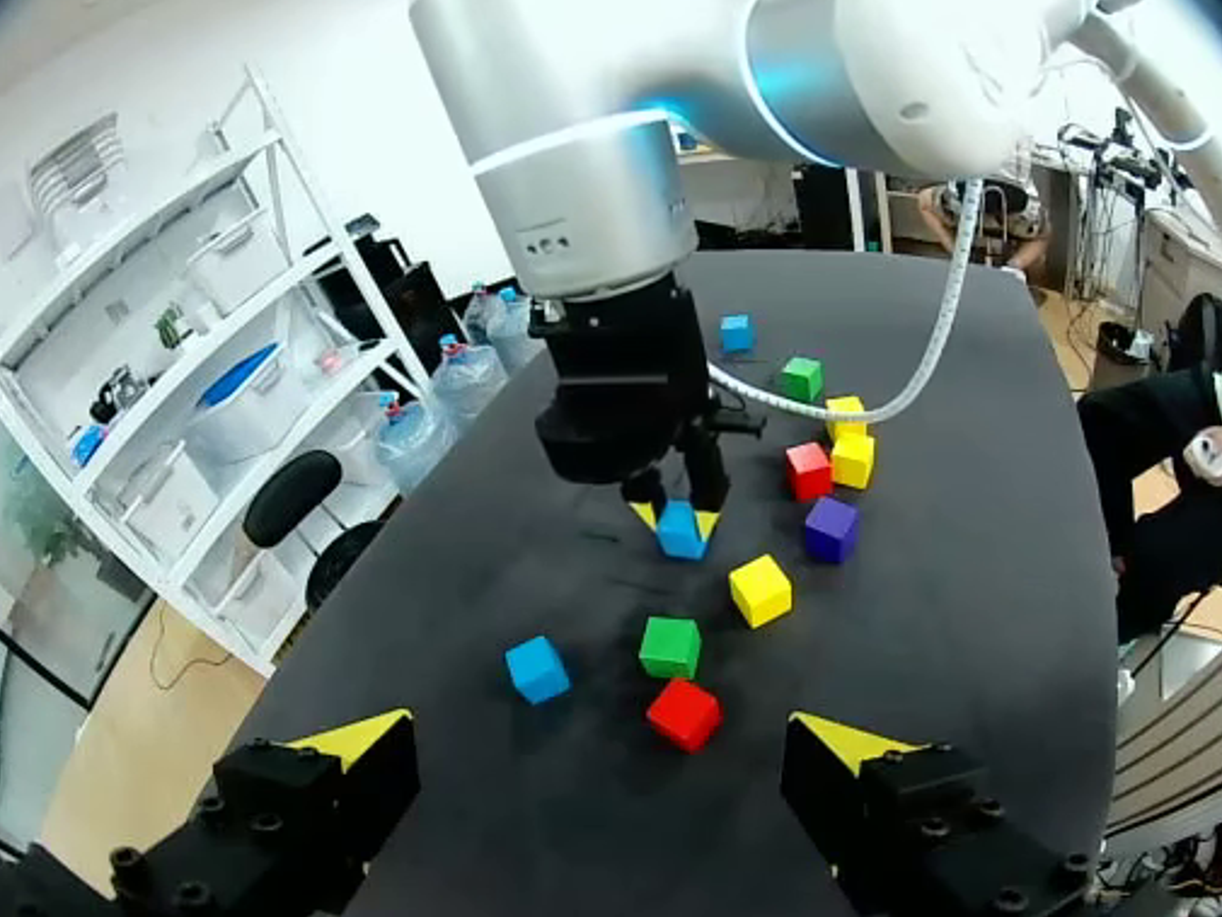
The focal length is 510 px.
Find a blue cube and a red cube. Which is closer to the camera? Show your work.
Blue cube: pixel (538, 673), depth ≈ 31.9 cm
Red cube: pixel (683, 714), depth ≈ 27.1 cm
Compare the depths: 27.1 < 31.9
Closer to the camera: red cube
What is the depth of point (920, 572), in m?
0.30
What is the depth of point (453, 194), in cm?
218.4
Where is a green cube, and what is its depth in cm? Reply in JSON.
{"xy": [673, 642], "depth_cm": 30.6}
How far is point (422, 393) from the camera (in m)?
1.75
